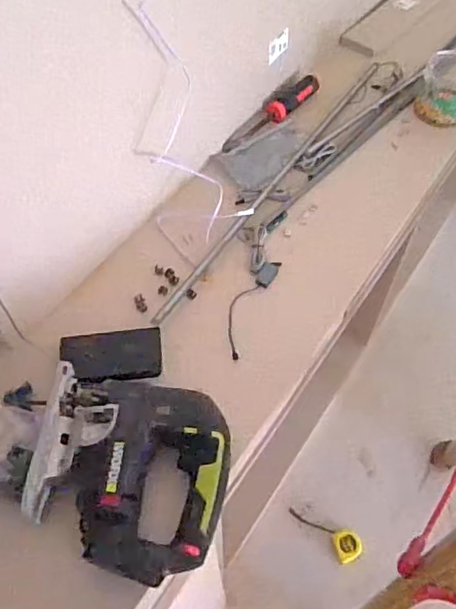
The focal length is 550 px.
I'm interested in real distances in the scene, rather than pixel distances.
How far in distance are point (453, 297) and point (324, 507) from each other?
3.263 feet

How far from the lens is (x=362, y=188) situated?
92.6cm

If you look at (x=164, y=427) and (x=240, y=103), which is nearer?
(x=164, y=427)

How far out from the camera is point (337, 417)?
5.207 ft

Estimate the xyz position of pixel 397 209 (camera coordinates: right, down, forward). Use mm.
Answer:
(290, -162, 930)

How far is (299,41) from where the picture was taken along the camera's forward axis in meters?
1.074

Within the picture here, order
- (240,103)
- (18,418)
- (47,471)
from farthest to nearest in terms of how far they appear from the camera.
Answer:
(240,103) > (18,418) > (47,471)

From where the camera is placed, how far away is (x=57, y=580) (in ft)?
2.325

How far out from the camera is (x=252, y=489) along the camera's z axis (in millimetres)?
1543

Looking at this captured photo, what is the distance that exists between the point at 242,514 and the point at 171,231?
97.3 centimetres

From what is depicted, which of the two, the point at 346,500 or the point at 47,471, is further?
the point at 346,500

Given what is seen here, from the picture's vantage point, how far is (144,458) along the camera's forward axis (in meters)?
0.606

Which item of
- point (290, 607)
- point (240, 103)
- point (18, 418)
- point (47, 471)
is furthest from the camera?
point (290, 607)

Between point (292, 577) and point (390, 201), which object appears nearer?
point (390, 201)

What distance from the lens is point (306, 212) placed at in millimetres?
879

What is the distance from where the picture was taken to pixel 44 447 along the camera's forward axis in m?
0.601

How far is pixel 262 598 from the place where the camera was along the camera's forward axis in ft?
4.856

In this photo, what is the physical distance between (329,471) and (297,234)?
0.918m

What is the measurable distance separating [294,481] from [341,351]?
0.388 metres

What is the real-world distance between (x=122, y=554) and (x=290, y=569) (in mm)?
1048

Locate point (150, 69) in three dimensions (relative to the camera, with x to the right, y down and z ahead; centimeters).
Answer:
(-10.0, -30.7, 71.4)

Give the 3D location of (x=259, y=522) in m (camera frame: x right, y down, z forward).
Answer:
(0.088, 0.593, 1.522)

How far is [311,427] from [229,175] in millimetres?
891
